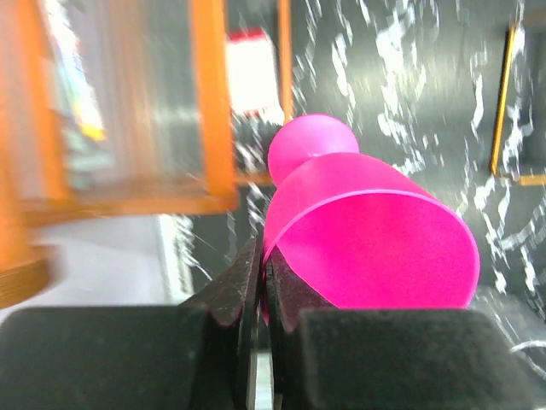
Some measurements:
**Question:** Report the depth value at the surface at (455, 59).
**Answer:** about 342 millimeters

**Question:** Which one's nearer, the surface at (188, 40) or the surface at (413, 276)?
**Answer:** the surface at (413, 276)

**Question:** Need depth of the surface at (339, 48) from the camera.
**Answer:** about 348 millimeters

